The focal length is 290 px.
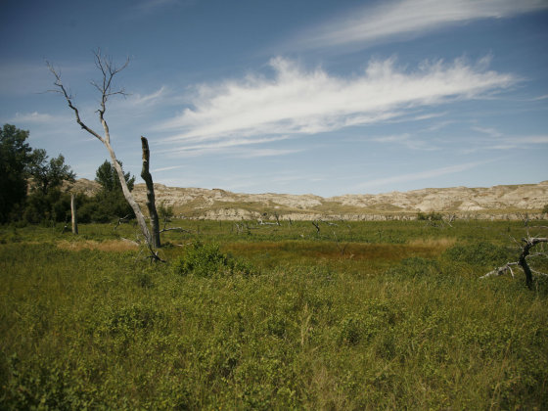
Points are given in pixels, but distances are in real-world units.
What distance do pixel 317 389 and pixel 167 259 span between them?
1443cm

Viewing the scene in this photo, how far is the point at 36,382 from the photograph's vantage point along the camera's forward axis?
3403 millimetres

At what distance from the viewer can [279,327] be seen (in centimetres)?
561

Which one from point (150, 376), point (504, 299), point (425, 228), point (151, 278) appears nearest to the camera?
point (150, 376)

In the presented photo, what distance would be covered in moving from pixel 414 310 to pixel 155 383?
5.74 metres

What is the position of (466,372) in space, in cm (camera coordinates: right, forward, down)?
(290, 437, 252)

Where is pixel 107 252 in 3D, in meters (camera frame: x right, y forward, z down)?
(-9.68, 17.05, 2.78)

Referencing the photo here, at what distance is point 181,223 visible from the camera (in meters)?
59.3

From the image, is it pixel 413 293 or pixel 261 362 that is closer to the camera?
pixel 261 362

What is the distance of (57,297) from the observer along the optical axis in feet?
23.5

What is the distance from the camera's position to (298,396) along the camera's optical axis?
3964 mm

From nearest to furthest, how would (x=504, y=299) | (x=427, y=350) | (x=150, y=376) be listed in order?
(x=150, y=376) < (x=427, y=350) < (x=504, y=299)

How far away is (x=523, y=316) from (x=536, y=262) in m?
14.4

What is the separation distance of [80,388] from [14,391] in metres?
0.66

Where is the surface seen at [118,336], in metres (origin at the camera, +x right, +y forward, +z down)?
(-2.75, 5.21, 2.33)

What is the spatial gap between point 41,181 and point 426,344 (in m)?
69.6

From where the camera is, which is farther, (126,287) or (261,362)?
(126,287)

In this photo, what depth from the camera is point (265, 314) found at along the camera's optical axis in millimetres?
6456

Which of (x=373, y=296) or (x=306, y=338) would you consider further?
(x=373, y=296)

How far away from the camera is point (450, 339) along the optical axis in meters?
5.48

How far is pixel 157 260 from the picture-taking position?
44.7ft

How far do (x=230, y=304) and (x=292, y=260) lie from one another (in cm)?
1363

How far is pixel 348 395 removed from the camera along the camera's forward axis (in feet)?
12.7
